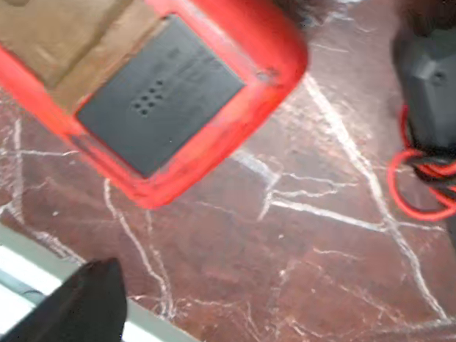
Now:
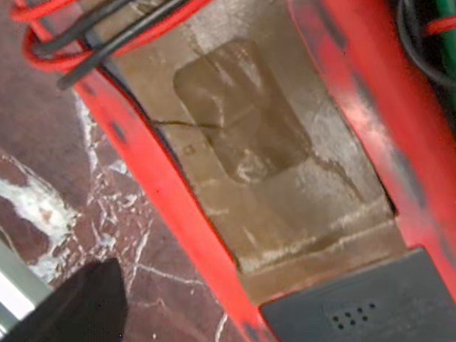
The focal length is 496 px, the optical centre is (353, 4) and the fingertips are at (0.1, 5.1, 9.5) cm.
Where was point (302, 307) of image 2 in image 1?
[107, 103]
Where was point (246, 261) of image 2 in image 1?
[49, 77]
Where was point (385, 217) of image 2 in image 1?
out of view
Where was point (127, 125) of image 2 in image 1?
out of view
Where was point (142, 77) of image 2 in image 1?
out of view
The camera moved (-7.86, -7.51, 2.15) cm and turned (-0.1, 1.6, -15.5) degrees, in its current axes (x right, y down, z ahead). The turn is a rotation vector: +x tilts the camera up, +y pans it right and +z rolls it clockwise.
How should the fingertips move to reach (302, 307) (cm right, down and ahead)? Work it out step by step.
In image 1: (107, 103)
Lens distortion: small
With the camera's turn undone = (107, 103) rotated by (0.1, -1.6, 15.5) degrees = (72, 31)
Shift in y = 31 - 307 = -276 px
Pixels from centre = 31 - 4 = 27 px
Depth = (focal length × move down - pixels from centre × move ahead) / shift = (496 × (-7.51) - 27 × 2.15) / (-276) = (-3724.96 - 58.05) / (-276) = -3783.01 / (-276) = 13.7 cm
Right of the camera ≈ -1.4 cm
Down from the camera ≈ 7.8 cm
Offset = (right, down, depth) - fingertips = (-1.4, 7.8, 13.7) - (0.1, 5.1, 9.5) = (-1.5, 2.7, 4.2) cm
Between the fingers? no
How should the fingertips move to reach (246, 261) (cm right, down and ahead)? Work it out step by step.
In image 1: (49, 77)
Lens distortion: small
With the camera's turn undone = (49, 77) rotated by (0.1, -1.6, 15.5) degrees = (21, -10)
Shift in y = -10 - 261 = -271 px
Pixels from centre = -10 - 4 = -14 px
Depth = (focal length × move down - pixels from centre × move ahead) / shift = (496 × (-7.51) - (-14) × 2.15) / (-271) = (-3724.96 - (-30.1)) / (-271) = -3694.86 / (-271) = 13.6 cm
Right of the camera ≈ -2.9 cm
Down from the camera ≈ 6.6 cm
Offset = (right, down, depth) - fingertips = (-2.9, 6.6, 13.6) - (0.1, 5.1, 9.5) = (-3.0, 1.5, 4.1) cm
Between the fingers? no
